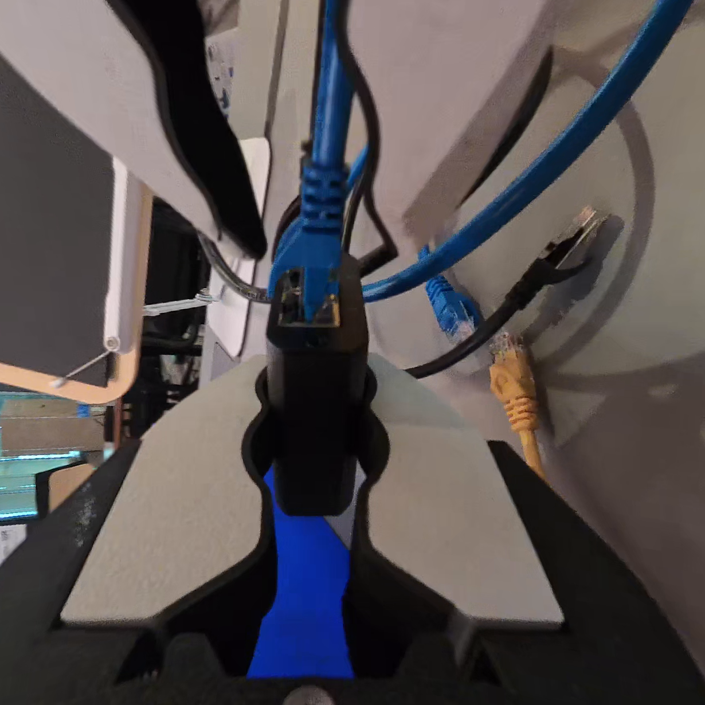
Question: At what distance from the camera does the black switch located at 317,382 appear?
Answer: 9.4 cm

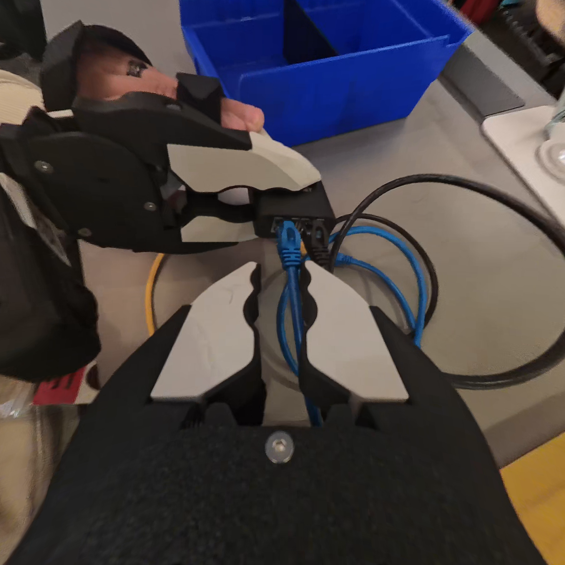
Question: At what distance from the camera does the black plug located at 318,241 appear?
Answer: 14.4 cm

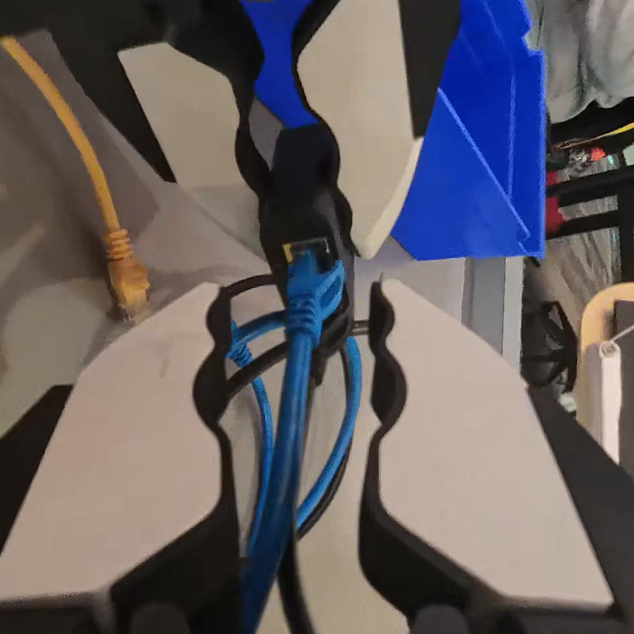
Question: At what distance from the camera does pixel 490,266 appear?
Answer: 63.0 cm

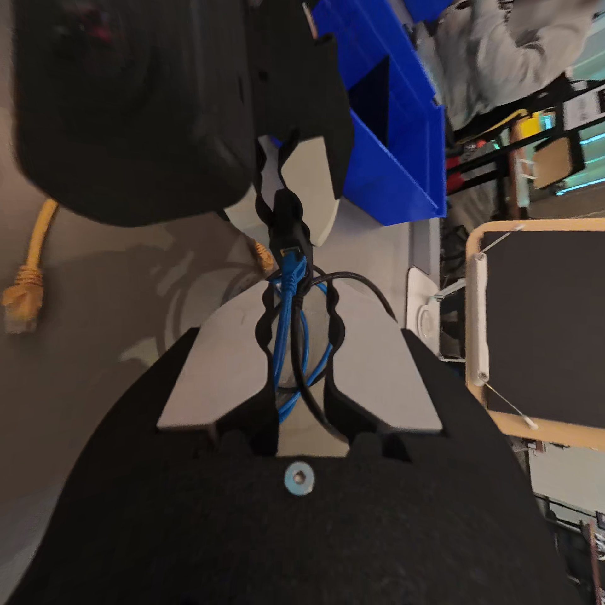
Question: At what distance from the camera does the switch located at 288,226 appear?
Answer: 16.4 cm

